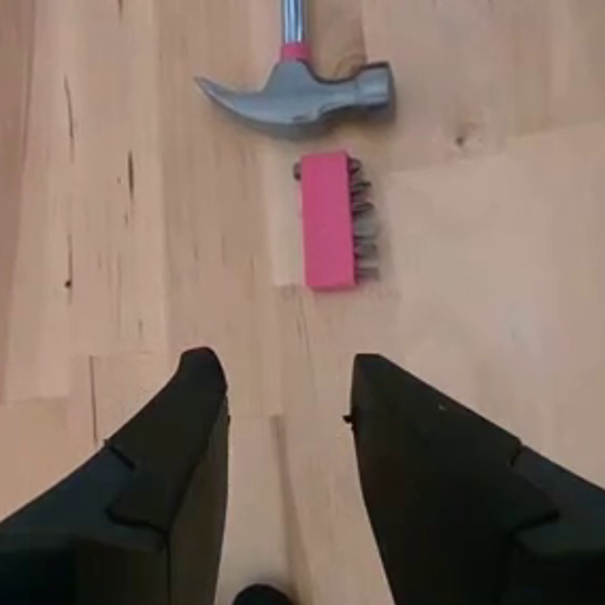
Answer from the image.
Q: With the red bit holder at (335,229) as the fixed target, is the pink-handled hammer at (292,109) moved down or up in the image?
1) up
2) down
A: 2
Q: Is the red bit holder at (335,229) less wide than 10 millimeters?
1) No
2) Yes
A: 1
